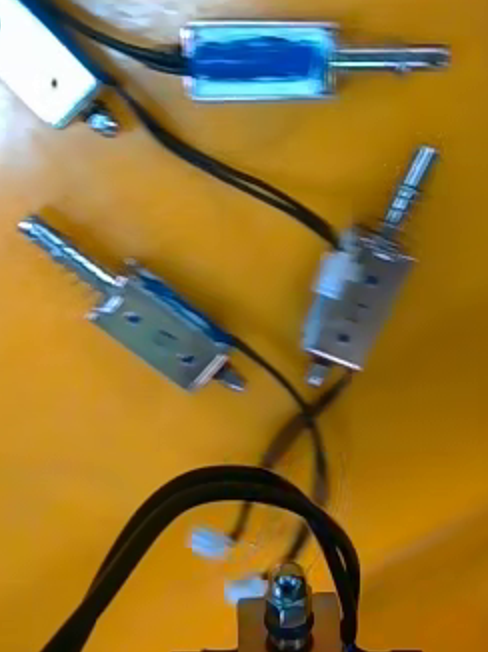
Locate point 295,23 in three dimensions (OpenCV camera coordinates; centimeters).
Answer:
(1.0, -6.0, 15.3)

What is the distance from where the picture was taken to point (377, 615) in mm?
206

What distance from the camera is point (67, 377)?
0.198 metres

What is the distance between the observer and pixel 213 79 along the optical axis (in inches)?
6.18

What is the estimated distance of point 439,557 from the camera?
0.207 metres

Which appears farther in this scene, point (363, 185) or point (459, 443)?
point (459, 443)

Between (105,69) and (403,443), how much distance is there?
116 millimetres

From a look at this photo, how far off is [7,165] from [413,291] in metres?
0.098

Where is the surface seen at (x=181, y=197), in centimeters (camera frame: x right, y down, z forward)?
(-1.4, -2.9, 18.0)

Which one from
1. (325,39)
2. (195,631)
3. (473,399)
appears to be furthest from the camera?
(195,631)

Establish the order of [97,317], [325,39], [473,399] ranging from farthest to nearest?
[473,399] → [97,317] → [325,39]

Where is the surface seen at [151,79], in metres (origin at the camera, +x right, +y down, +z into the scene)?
(-0.020, -0.053, 0.170)

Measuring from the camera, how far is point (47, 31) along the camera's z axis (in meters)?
0.154

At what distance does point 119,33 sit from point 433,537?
0.491 feet

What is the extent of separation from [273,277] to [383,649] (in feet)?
0.317

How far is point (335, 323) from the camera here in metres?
0.177

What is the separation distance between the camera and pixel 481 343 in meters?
0.192

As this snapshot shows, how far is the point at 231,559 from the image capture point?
21.7 centimetres

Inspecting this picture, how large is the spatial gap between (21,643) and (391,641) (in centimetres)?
10.6

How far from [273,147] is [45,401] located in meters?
0.085

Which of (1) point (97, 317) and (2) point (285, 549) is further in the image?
(2) point (285, 549)

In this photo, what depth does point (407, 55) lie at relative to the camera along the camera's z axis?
15.7cm

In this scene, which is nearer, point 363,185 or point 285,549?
point 363,185
